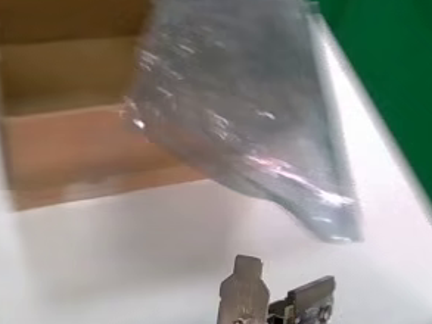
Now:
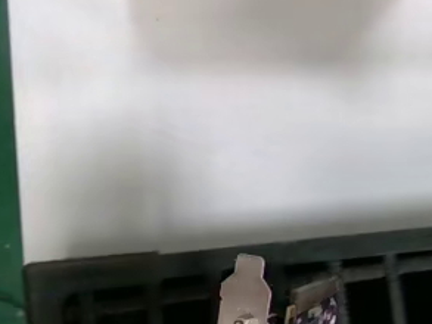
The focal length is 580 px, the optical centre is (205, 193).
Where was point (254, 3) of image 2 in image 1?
[132, 236]
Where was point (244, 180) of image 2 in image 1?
out of view
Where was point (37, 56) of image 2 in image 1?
out of view
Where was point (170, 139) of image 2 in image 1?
out of view
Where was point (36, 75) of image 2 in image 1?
out of view
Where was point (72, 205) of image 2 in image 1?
out of view
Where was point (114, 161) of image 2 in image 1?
out of view
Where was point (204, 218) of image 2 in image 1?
out of view
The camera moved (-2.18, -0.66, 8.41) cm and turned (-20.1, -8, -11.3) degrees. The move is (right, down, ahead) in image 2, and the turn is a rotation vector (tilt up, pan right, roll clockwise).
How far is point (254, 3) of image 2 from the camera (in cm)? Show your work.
In image 1: (132, 236)
Lens distortion: small
Without the rotation = (132, 236) rotated by (20.1, 8, 11.3) degrees = (226, 22)
Shift in x = 226 - 254 = -28 px
Pixels from centre = 226 - 205 = 21 px
Depth = (focal length · move right - pixels from centre · move ahead) / shift = (580 · (-2.18) - 21 · 8.41) / (-28) = (-1264.4 - 176.61) / (-28) = -1441.01 / (-28) = 51.5 cm
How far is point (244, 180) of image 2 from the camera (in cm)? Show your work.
In image 1: out of view, so can't triangulate
Estimated depth ≈ 49.6 cm
